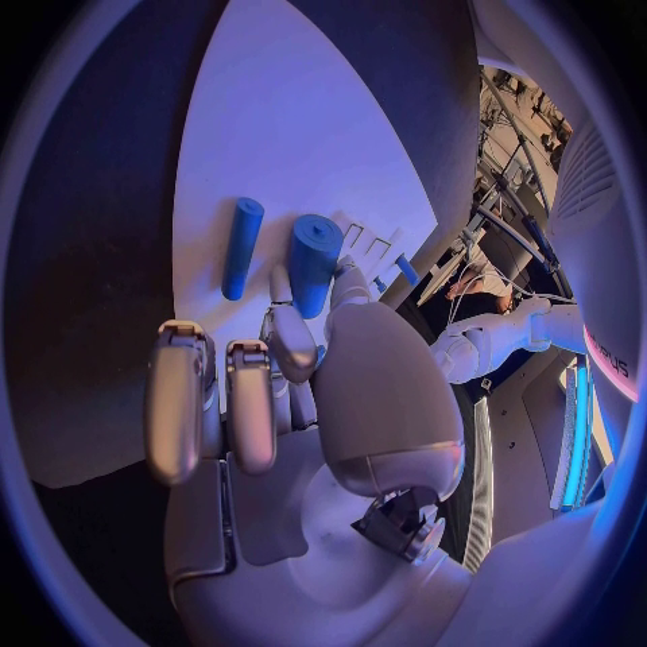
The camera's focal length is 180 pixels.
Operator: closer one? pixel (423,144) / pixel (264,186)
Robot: Pixel (264,186)
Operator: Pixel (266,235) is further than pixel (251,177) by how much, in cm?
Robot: 3.1 cm
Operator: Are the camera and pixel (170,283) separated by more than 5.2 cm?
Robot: Yep
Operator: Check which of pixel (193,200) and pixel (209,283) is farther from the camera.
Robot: Pixel (209,283)
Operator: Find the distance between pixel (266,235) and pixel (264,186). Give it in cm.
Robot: 2.7 cm
